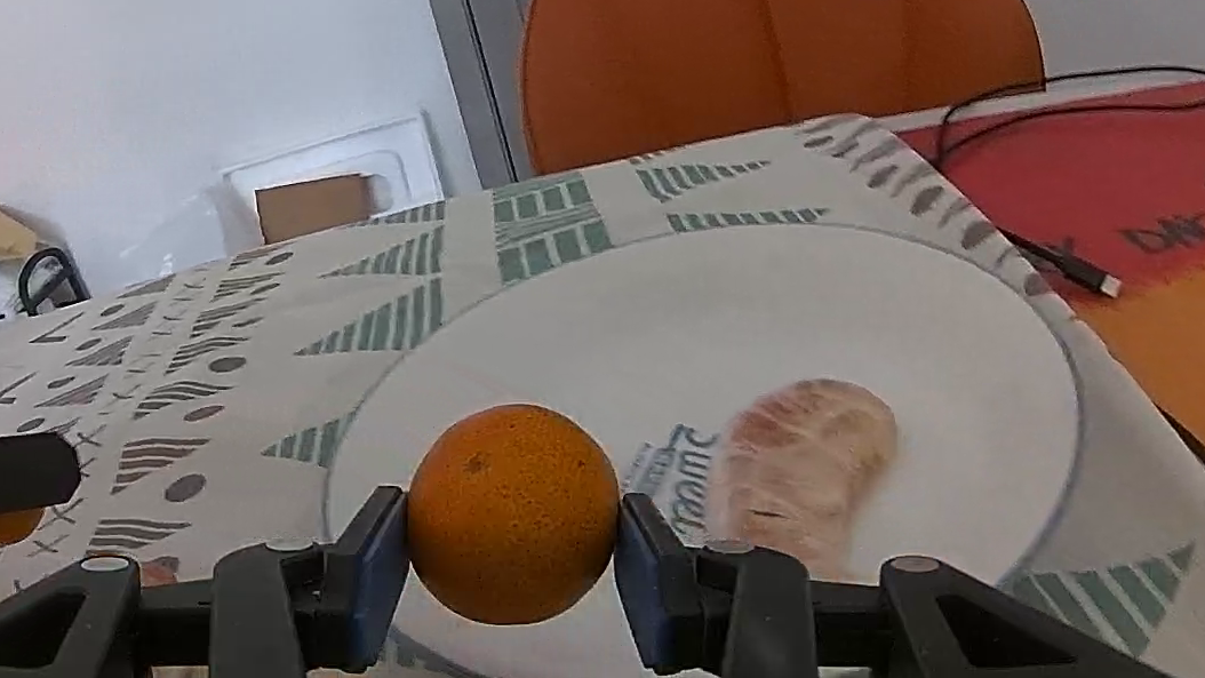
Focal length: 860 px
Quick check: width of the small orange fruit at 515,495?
Something like 1.3 in.
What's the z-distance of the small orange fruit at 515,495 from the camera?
Somewhere near 4.9 in.
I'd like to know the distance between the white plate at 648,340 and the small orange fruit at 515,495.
Just about 7.2 in.
